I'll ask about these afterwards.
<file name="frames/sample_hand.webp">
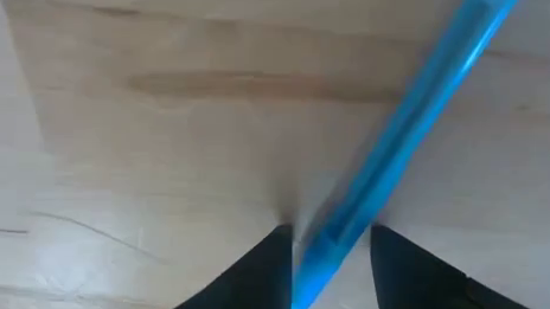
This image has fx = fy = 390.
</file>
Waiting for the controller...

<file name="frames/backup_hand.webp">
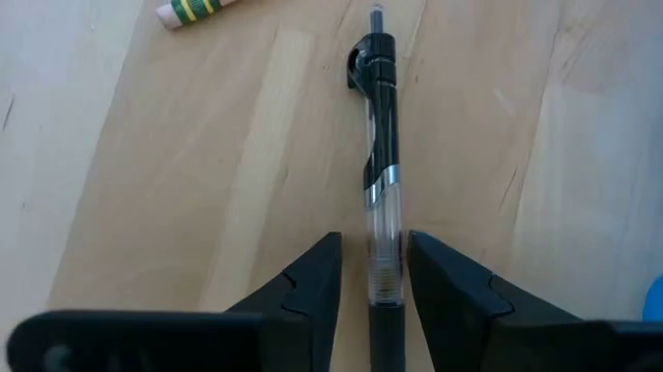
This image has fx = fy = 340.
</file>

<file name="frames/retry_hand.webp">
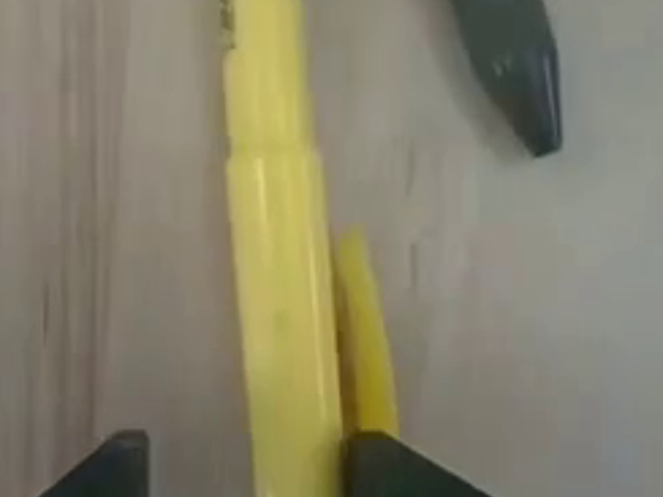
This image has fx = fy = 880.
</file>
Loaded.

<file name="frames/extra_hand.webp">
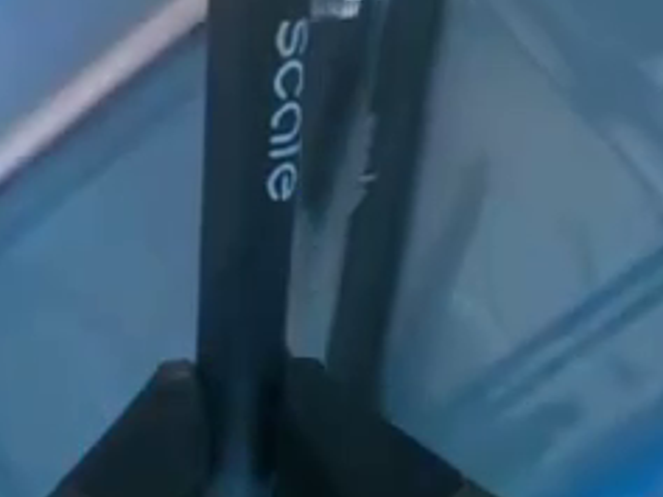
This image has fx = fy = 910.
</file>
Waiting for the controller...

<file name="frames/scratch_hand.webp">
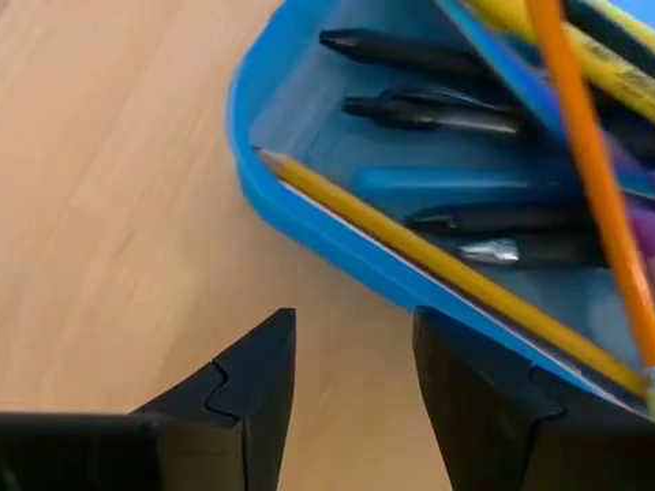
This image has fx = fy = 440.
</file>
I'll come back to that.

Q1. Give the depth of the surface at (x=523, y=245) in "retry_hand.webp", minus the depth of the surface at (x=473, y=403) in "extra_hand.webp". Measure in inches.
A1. -2.2 inches

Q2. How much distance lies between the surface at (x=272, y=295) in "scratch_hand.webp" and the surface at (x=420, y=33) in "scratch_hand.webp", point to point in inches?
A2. 3.9 inches

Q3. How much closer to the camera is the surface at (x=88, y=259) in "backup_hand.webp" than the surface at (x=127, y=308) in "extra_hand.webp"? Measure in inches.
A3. 3.7 inches

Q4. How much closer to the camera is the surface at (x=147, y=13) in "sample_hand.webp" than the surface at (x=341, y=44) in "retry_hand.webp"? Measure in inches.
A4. 1.0 inches

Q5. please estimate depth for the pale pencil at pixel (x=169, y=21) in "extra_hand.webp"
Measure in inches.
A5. 7.6 inches

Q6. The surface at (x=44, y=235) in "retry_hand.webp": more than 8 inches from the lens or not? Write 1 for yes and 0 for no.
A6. 0

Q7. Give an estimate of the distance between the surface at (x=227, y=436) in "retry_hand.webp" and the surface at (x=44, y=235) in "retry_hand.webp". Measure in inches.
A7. 1.2 inches

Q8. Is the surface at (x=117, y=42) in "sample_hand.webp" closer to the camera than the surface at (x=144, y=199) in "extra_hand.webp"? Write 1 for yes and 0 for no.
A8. 1

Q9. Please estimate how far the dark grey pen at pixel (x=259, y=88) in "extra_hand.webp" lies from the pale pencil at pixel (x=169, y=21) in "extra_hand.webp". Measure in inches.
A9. 4.4 inches

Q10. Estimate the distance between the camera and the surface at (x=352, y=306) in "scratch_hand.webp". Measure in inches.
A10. 5.4 inches

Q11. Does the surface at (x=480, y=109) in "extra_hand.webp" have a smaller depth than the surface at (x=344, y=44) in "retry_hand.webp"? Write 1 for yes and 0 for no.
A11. 0

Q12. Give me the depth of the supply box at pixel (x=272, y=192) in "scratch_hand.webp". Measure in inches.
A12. 4.7 inches

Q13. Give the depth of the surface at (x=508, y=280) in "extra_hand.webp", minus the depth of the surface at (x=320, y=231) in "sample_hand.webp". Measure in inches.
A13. 2.8 inches

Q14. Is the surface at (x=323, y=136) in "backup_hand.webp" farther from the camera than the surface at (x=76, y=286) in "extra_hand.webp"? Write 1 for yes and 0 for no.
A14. 0

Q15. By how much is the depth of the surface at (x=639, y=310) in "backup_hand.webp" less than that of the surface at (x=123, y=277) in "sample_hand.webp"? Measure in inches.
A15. 1.0 inches

